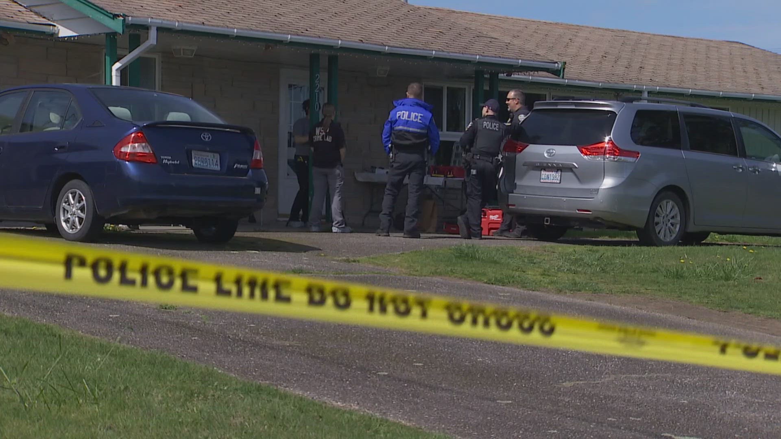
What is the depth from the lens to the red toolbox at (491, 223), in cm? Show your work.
Edges: (491, 208), (491, 235)
True span parallel to the image plane: about 35.4 cm
Apparent span = 235 - 208 = 27 px
Focal length: about 1120 px
Depth = focal length * true span / apparent span = 1120 * 35.4 / 27 = 1468.4 cm
